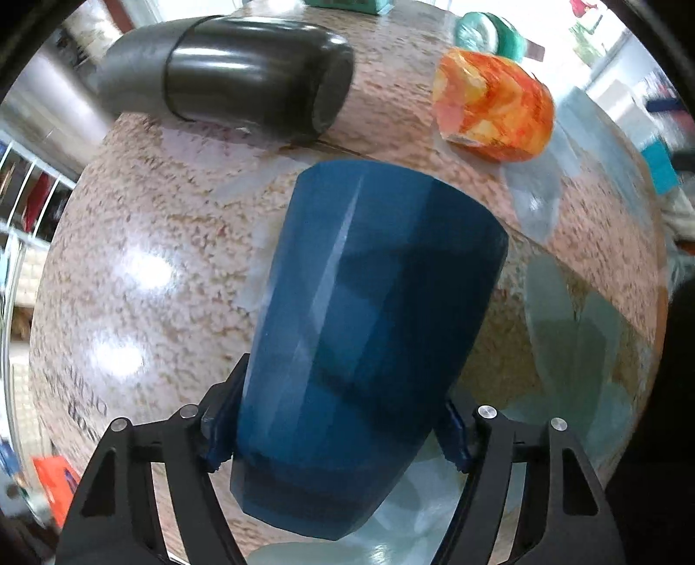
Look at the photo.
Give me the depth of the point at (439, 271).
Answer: 6.1 cm
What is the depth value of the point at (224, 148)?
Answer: 13.0 cm
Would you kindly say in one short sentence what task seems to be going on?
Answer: The gripper seems to be grasping or placing a dark blue cup on the table.
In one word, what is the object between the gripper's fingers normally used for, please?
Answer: Drinking
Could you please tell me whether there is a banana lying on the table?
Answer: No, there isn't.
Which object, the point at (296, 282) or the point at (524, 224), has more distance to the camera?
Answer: the point at (524, 224)
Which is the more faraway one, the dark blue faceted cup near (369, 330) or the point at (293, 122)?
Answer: the point at (293, 122)
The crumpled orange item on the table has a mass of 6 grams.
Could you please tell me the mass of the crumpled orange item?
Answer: The crumpled orange item has a mass of 6 grams.
